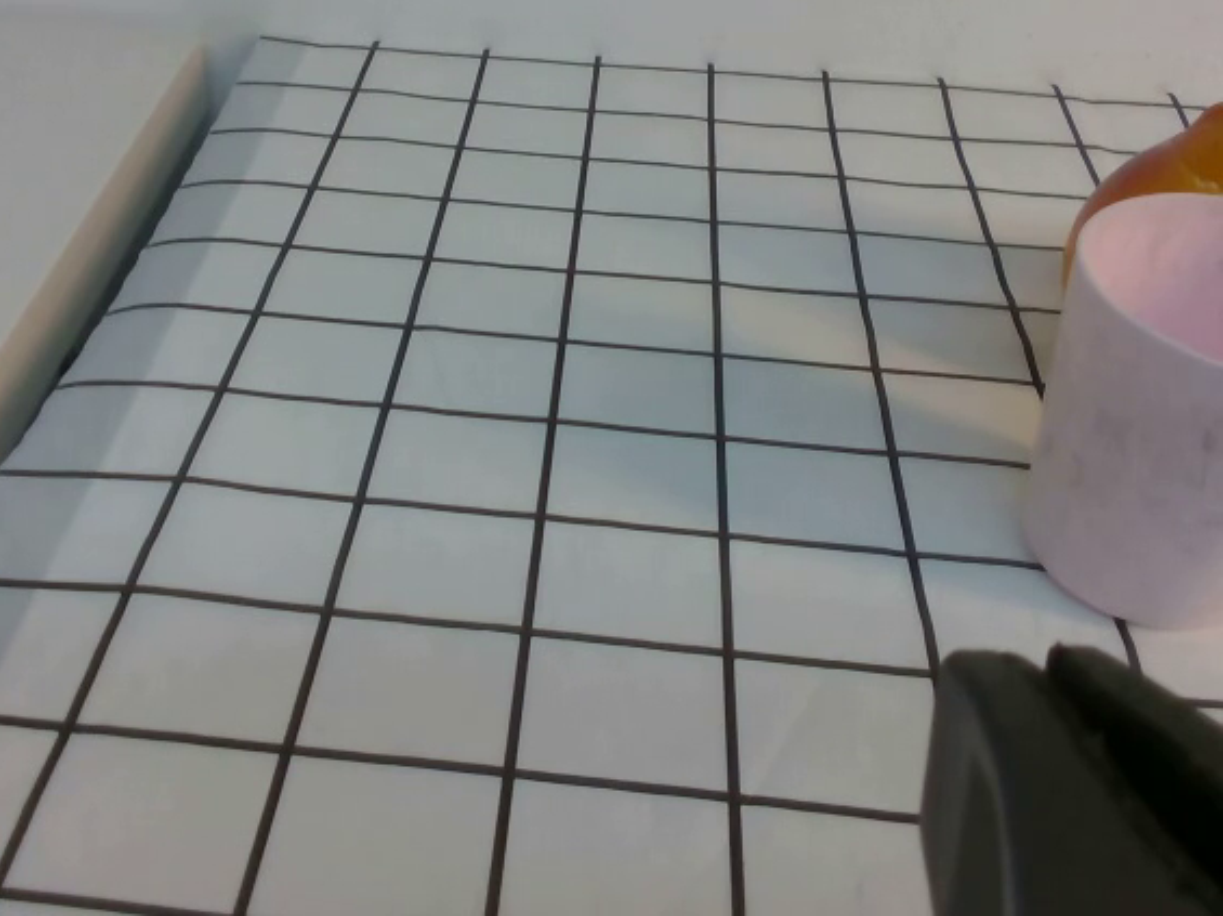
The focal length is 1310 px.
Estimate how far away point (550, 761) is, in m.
0.287
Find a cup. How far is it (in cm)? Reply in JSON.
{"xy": [1133, 416], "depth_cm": 29.5}
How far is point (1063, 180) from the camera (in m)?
0.497
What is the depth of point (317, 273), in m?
0.426
